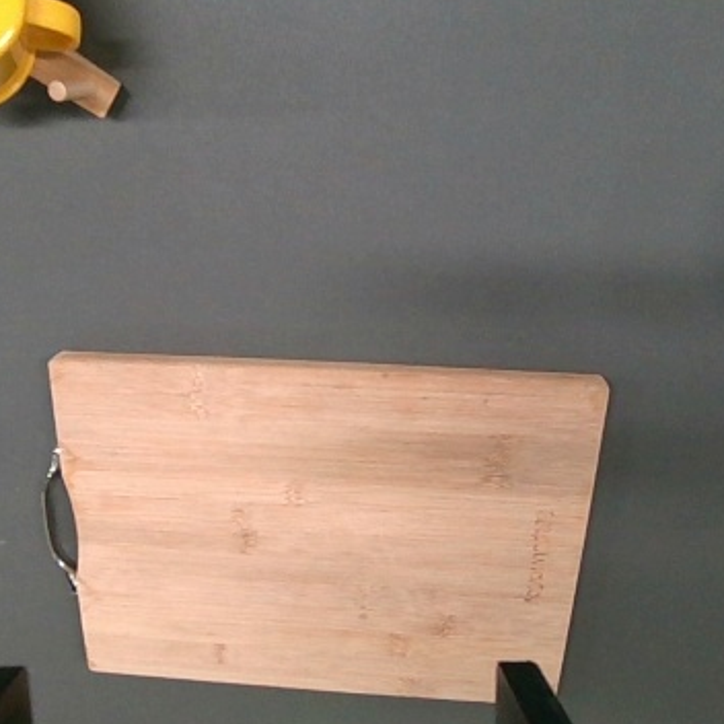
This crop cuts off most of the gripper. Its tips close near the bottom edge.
* **forward end effector travel left to the wooden cutting board near (307,527) (inches):** 13.3
